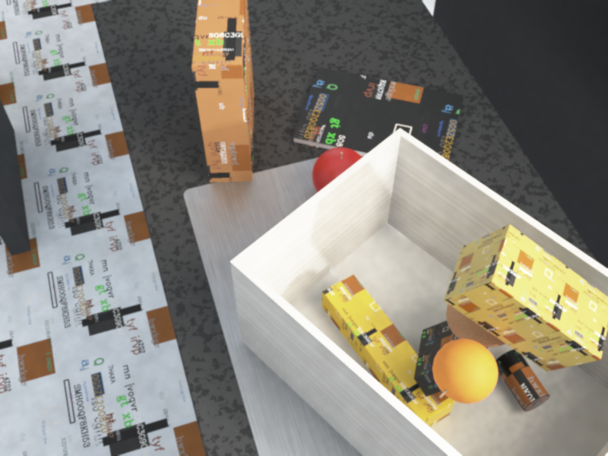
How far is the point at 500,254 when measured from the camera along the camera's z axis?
0.676 m

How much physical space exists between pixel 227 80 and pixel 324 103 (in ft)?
0.836

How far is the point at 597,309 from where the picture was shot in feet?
2.328

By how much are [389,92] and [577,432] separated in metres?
0.550

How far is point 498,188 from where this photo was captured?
1.027m

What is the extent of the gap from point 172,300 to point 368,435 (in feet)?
1.008

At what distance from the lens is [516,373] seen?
2.712 ft

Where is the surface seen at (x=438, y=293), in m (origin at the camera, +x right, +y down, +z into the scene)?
(0.165, 0.081, 0.923)

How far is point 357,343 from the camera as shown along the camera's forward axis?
85.6 centimetres

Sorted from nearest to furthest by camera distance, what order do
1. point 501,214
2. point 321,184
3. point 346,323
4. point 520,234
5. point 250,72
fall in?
point 520,234
point 501,214
point 346,323
point 321,184
point 250,72

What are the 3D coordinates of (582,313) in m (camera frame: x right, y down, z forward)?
(0.260, 0.080, 0.699)

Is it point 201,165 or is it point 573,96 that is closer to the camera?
point 201,165

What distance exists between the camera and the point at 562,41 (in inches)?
44.52

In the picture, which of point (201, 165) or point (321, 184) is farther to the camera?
point (201, 165)

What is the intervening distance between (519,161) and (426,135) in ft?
0.442

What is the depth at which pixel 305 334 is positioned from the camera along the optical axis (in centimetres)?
71.6

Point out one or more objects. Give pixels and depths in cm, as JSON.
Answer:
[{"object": "battery", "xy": [521, 380], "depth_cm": 82.1}]

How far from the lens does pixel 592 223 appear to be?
117.7cm
